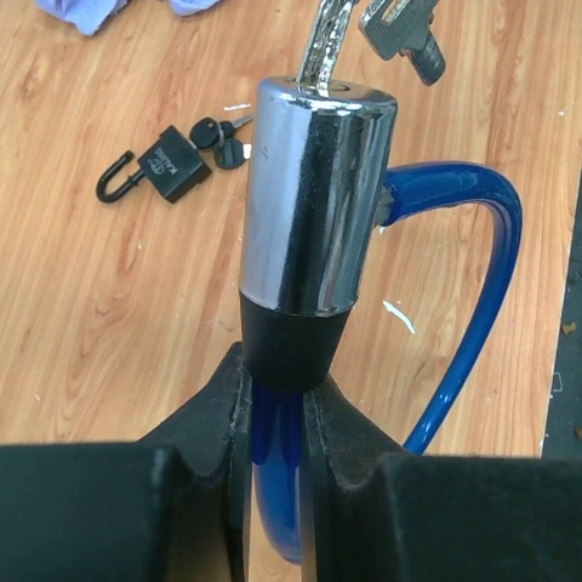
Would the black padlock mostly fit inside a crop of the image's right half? No.
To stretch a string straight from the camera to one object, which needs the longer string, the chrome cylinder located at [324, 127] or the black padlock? The black padlock.
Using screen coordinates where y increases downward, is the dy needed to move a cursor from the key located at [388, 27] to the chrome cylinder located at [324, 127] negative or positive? Positive.
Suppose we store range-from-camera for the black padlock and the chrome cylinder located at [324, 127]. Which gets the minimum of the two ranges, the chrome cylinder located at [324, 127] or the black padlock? The chrome cylinder.
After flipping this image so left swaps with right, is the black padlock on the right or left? Right.
